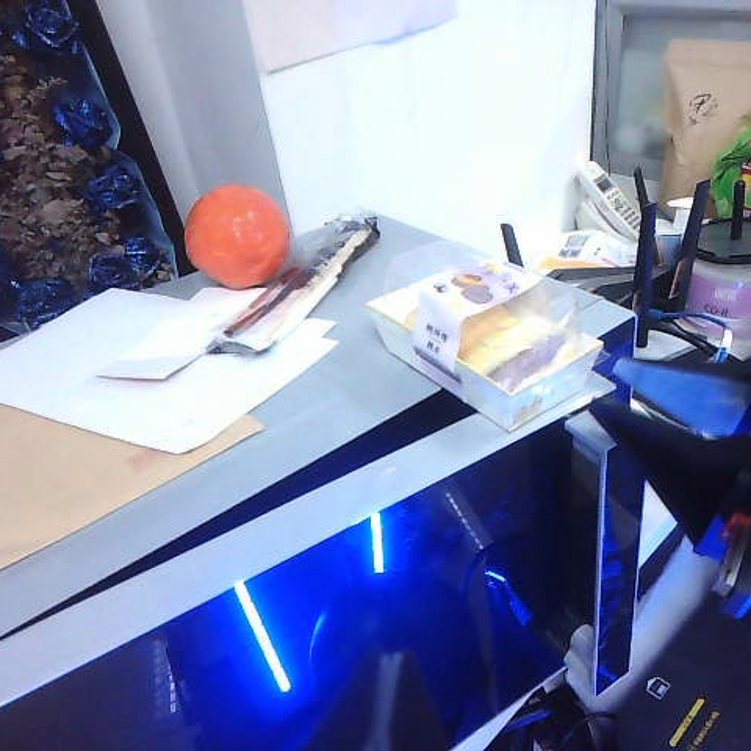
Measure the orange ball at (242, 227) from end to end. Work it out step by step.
Actual span: about 7.5 cm
Edge pixels: (210, 274), (266, 194)
Apparent span = sqrt((266 - 210)^2 + (274 - 194)^2) = 98 px
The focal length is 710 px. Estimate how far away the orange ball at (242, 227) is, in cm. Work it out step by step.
Distance = focal length * actual span / apparent span = 710 * 7.5 / 98 = 54.3 cm
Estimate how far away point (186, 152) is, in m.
0.879
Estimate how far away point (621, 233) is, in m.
1.160
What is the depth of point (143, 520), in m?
0.352
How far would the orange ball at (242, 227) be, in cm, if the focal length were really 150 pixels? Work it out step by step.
Distance = focal length * actual span / apparent span = 150 * 7.5 / 98 = 11.5 cm
